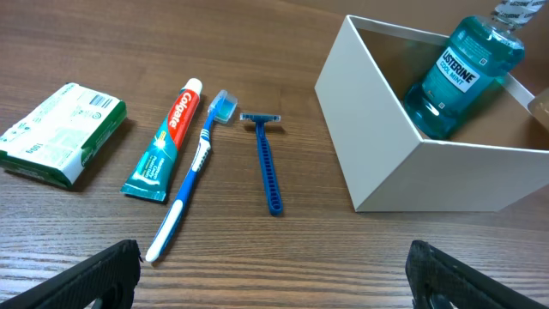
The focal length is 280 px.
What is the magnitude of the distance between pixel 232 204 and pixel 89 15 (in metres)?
0.332

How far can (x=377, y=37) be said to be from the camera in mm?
321

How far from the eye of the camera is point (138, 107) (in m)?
0.282

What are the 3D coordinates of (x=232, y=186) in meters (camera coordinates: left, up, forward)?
(0.038, -0.028, 0.251)

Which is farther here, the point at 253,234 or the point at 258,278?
the point at 253,234

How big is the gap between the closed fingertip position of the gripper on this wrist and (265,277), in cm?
12.7

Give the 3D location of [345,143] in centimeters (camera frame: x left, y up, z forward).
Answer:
(-7.1, 1.2, 28.6)

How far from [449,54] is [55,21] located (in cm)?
47.4

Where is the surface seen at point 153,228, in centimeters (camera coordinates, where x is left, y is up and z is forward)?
(9.2, -5.6, 21.1)

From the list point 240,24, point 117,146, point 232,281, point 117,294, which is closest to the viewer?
point 117,294

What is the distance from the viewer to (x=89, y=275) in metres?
0.071

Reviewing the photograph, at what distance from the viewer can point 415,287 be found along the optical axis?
0.089 metres

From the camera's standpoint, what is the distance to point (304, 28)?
486mm

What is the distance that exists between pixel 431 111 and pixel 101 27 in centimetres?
43.6

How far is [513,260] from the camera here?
27.4 centimetres

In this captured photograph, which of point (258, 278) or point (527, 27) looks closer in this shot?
point (258, 278)

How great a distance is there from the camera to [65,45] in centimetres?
31.6

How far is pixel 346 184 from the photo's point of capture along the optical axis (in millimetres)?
283

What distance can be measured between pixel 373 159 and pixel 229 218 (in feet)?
0.430

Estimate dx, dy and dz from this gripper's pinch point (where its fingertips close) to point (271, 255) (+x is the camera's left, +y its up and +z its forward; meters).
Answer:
(0.002, -0.045, 0.125)

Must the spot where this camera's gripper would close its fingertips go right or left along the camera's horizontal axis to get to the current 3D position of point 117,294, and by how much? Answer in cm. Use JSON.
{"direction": "left", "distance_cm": 4.7}

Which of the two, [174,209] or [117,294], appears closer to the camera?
[117,294]

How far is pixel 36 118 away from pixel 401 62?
0.382m

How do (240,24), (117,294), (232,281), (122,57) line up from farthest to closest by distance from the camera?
(240,24)
(122,57)
(232,281)
(117,294)

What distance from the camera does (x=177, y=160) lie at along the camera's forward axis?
0.253 meters

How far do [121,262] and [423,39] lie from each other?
373 millimetres

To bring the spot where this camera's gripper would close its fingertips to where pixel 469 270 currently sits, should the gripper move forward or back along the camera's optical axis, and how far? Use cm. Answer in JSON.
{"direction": "back", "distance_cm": 2.6}
